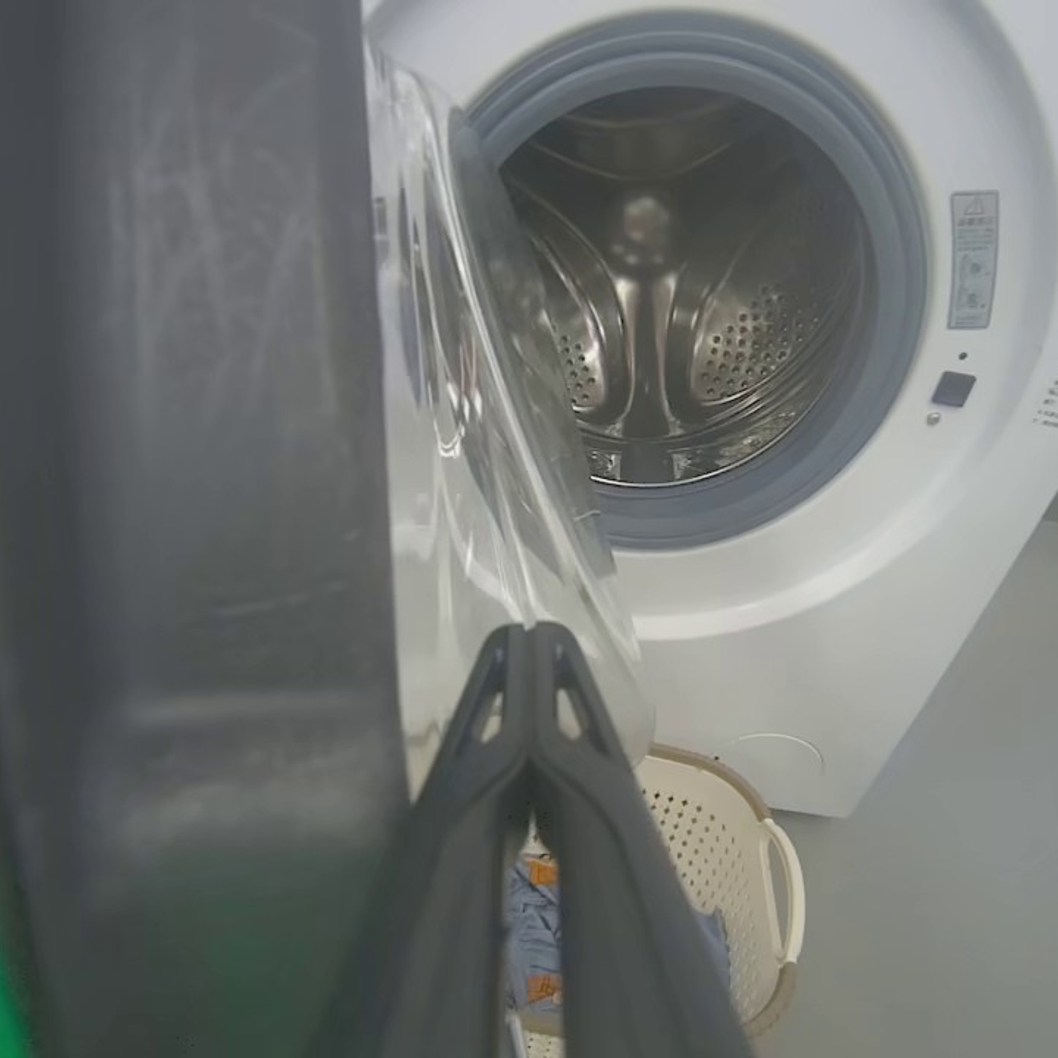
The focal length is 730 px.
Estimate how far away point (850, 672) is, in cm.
57.6
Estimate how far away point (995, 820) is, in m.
0.719
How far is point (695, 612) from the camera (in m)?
0.577
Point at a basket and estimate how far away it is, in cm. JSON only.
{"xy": [710, 813], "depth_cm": 59.3}
